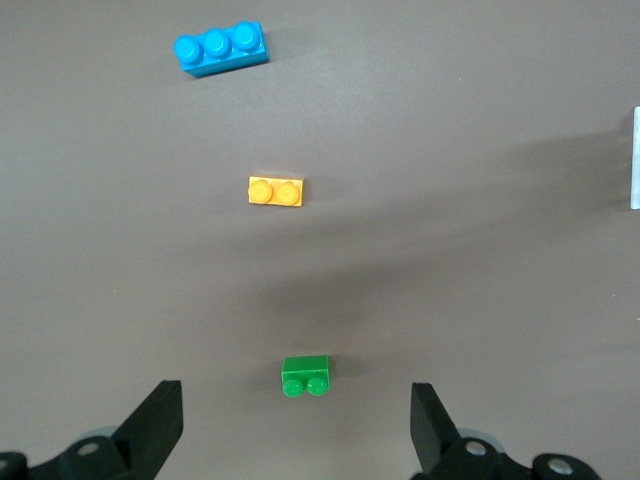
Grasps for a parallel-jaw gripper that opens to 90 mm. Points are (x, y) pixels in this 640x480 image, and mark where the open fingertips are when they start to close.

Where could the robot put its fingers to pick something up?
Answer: [[276, 210], [277, 169]]

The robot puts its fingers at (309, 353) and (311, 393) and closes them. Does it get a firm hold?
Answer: Yes

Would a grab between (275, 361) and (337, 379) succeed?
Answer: Yes

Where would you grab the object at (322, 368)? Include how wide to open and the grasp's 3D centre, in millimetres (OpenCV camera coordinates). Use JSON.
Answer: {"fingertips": [[276, 369], [335, 374]], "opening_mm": 81, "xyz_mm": [-23, 175, 531]}

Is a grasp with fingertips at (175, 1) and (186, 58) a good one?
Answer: No

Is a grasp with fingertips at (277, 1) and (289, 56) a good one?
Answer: No

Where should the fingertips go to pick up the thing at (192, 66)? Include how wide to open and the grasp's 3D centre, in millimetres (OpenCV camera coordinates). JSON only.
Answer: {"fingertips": [[217, 25], [229, 74]], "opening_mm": 52, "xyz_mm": [-111, -216, 429]}

